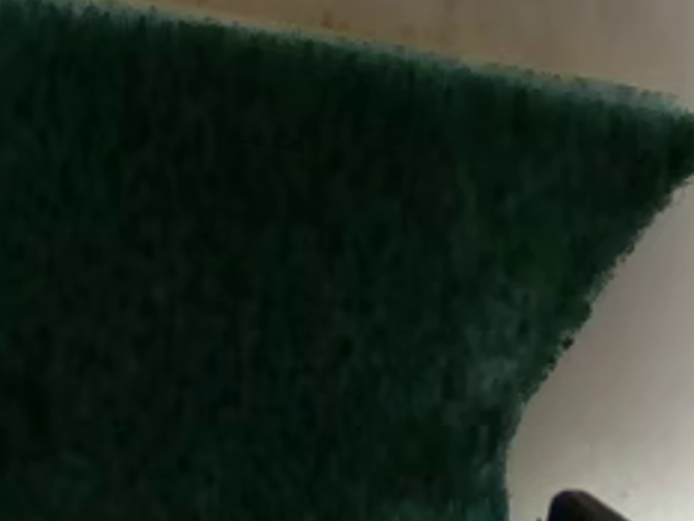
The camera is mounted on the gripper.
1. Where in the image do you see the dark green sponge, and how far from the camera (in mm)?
(x=239, y=349), 83 mm
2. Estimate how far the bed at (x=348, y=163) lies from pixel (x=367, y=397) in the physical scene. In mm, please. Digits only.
not in frame
